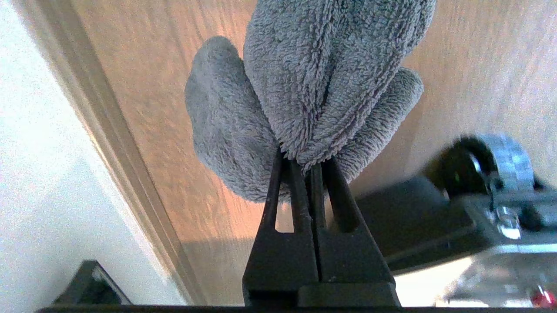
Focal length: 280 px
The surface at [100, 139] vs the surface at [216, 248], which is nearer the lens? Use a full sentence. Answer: Between the surface at [216, 248] and the surface at [100, 139], the nearer to the camera turns out to be the surface at [100, 139].
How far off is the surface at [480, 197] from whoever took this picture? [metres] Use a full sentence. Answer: The estimated depth of the surface at [480, 197] from the camera is 0.363 meters.
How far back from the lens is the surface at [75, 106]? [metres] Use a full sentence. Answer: The distance between the lens and the surface at [75, 106] is 0.372 meters.
